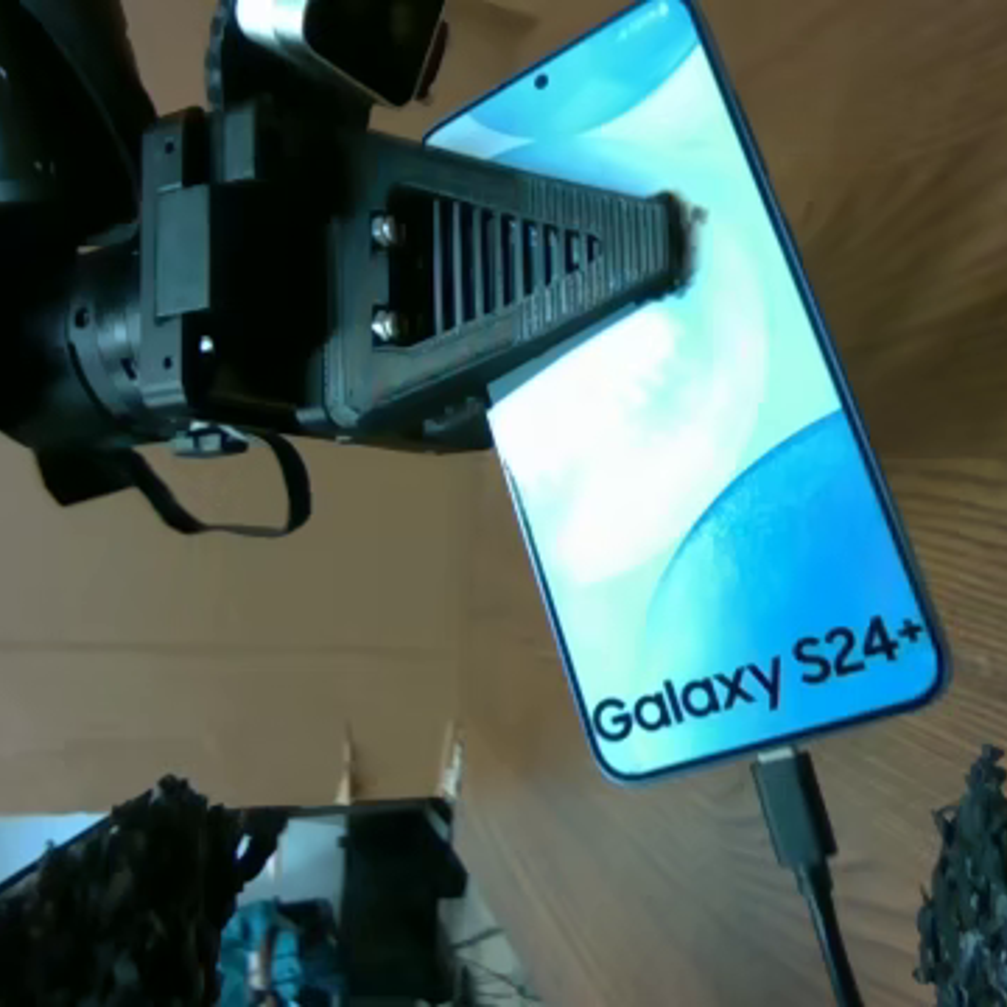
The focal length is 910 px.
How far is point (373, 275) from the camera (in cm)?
19.4
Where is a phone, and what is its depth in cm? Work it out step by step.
Position in the image: (709, 527)
Endpoints: (497, 446), (830, 339)
Size in pixels = sqrt((830 - 497)^2 + (446 - 339)^2) = 350 px
Actual size ≈ 7.3 cm
Depth = focal length * actual size / size in pixels = 910 * 7.3 / 350 = 19.0 cm
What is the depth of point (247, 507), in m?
0.817
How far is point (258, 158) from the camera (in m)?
0.186
